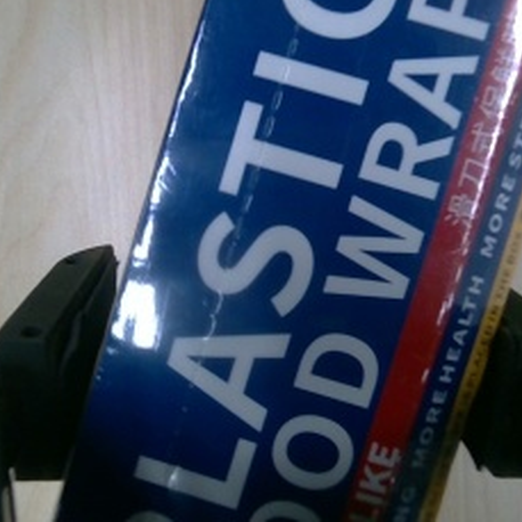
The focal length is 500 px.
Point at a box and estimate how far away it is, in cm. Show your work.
Location: (374, 87)
Endpoints: (151, 195), (503, 301)
Span in pixels = √((503 - 151)² + (301 - 195)²) = 368 px
True span ≈ 5.1 cm
Distance = focal length · true span / span in pixels = 500 · 5.1 / 368 = 6.9 cm
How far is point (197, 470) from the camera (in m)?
0.07
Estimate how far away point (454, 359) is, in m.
0.07
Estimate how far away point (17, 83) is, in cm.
18.4
